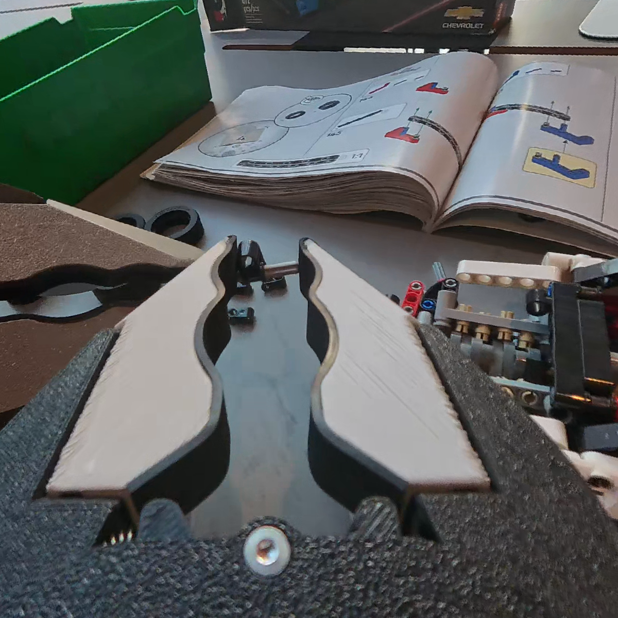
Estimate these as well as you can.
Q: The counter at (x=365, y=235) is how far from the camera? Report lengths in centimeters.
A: 28.1 cm.
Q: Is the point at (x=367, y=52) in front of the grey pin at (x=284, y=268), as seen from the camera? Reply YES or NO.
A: NO
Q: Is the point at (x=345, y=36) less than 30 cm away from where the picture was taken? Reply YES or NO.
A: NO
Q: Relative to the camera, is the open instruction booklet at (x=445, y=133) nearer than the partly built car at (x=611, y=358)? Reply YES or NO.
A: NO
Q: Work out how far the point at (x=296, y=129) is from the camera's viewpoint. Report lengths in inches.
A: Around 14.1 in.
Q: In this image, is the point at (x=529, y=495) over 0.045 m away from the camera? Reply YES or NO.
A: YES
